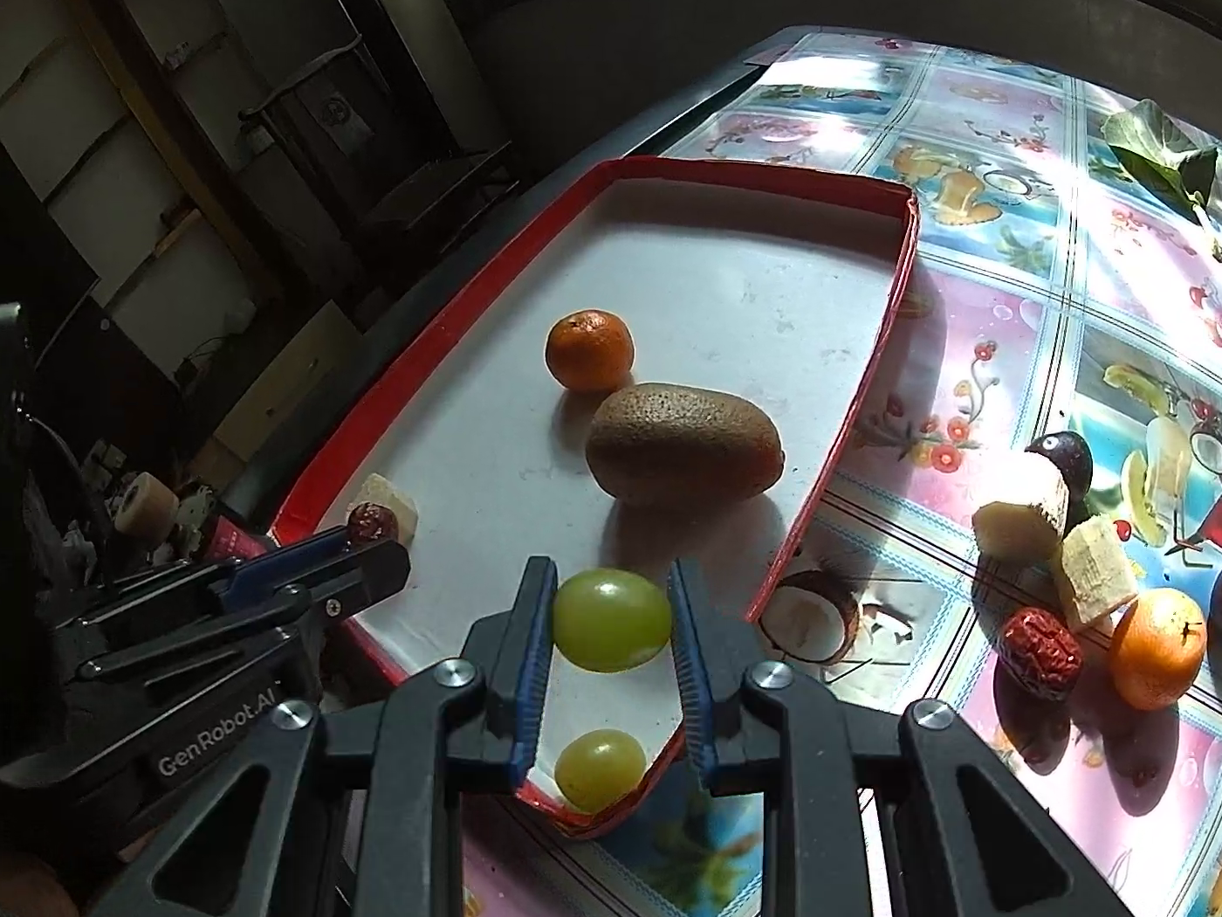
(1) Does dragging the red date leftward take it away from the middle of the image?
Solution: no
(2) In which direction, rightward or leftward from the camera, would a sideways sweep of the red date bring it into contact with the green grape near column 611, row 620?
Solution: leftward
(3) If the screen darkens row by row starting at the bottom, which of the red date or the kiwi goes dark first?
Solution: the red date
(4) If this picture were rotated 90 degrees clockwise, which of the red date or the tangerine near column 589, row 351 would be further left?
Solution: the red date
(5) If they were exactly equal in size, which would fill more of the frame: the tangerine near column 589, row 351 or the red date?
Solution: the red date
